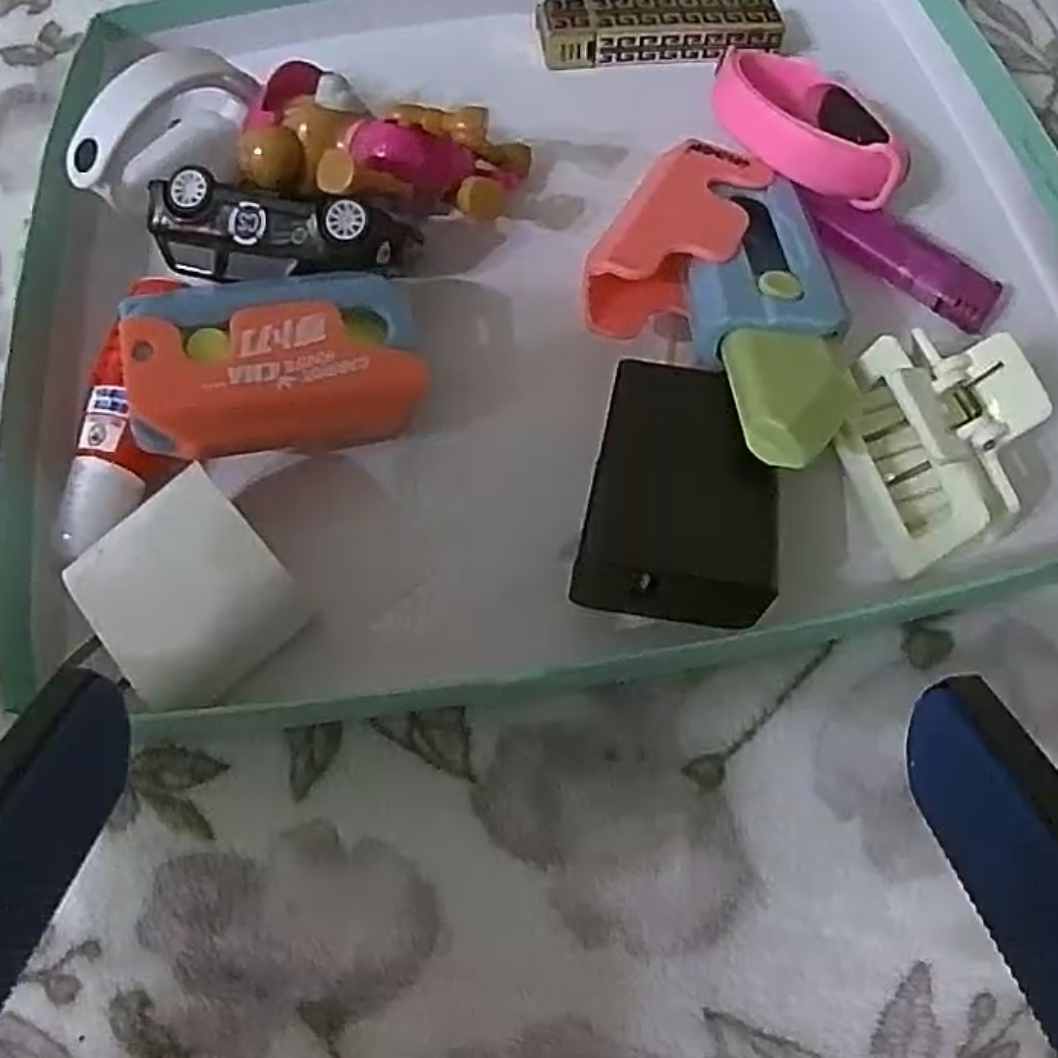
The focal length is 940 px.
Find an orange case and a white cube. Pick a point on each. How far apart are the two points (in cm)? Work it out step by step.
Orange case: at (274, 373), depth ≈ 20.4 cm
White cube: at (190, 587), depth ≈ 18.5 cm
Difference across the image ≈ 4.7 cm
Depth difference = 20.4 - 18.5 = 1.9 cm
Distance = √(difference across the image² + depth difference²) = √(4.7² + 1.9²) = 5.1 cm
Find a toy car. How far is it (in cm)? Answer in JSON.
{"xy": [281, 228], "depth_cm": 22.4}
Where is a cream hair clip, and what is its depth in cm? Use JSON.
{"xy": [938, 449], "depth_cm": 18.5}
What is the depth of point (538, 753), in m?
0.194
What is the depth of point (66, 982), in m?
0.166
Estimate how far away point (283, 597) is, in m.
0.187
